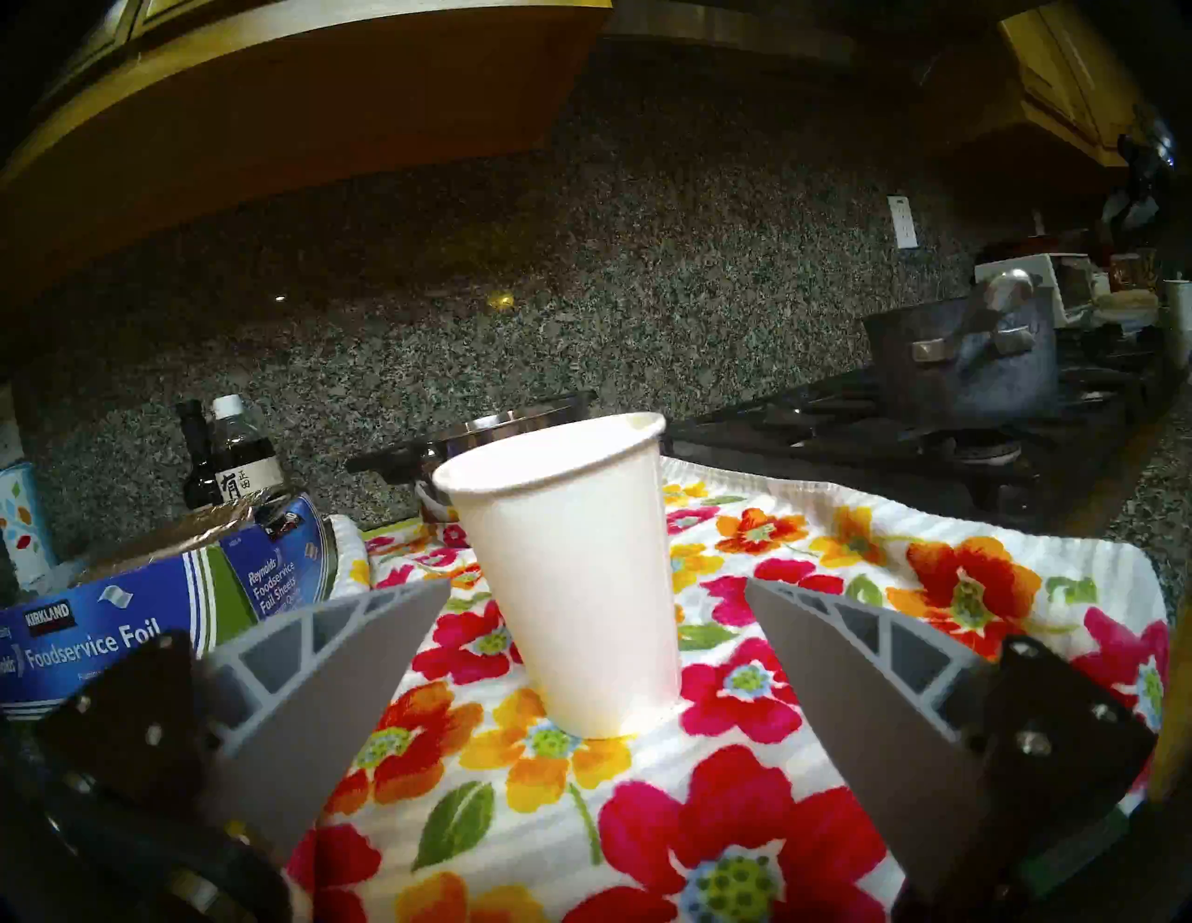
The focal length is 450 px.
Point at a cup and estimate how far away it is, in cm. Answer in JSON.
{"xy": [560, 504], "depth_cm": 12.8}
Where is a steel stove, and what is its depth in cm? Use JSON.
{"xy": [1024, 472], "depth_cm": 22.5}
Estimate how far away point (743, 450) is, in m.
0.440
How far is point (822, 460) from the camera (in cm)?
35.4
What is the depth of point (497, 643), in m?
0.242
